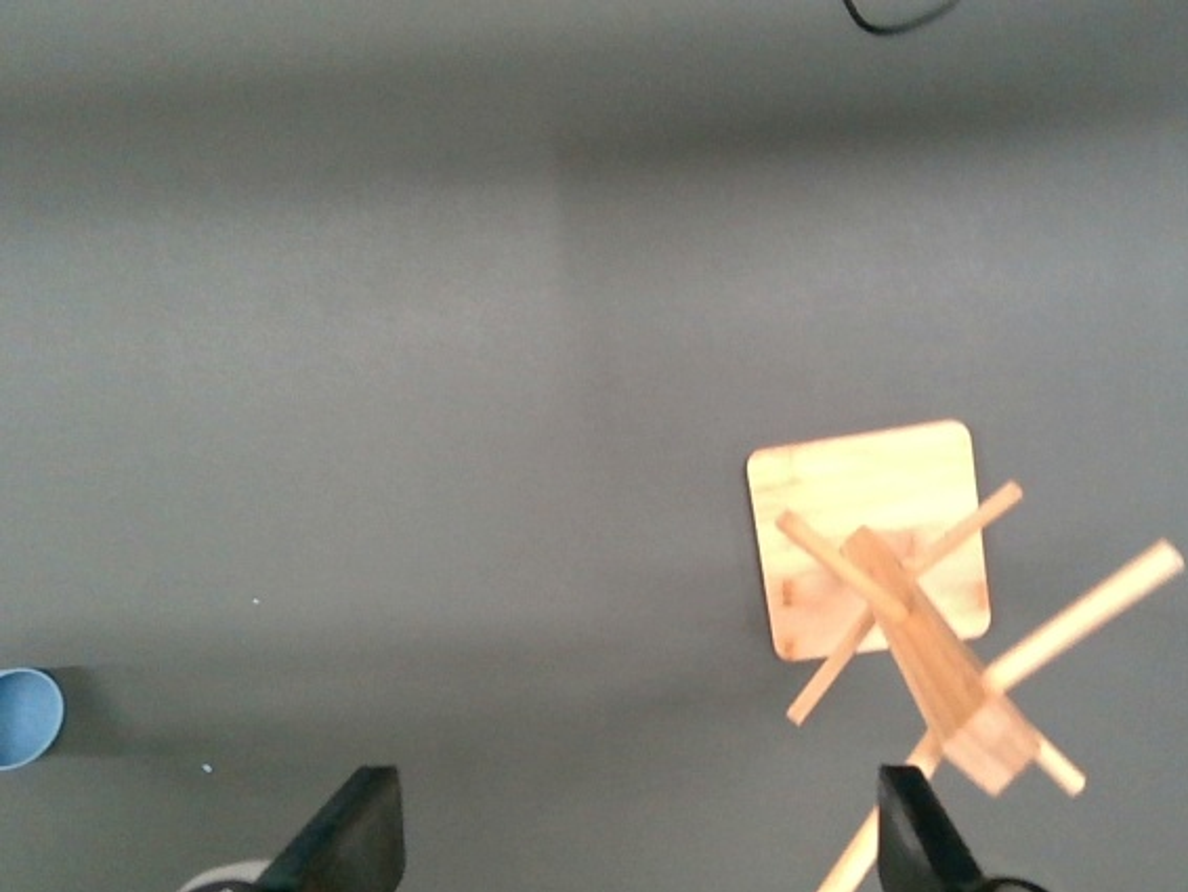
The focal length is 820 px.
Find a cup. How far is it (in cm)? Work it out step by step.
Pixel: (24, 718)
Endpoints: (32, 668), (32, 760)
Size in the image = 760 - 668 = 92 px
Actual size ~ 7.5 cm
Depth = focal length * actual size / size in the image = 820 * 7.5 / 92 = 66.8 cm
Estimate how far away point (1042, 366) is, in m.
0.581
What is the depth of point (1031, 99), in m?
0.557
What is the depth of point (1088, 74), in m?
0.551
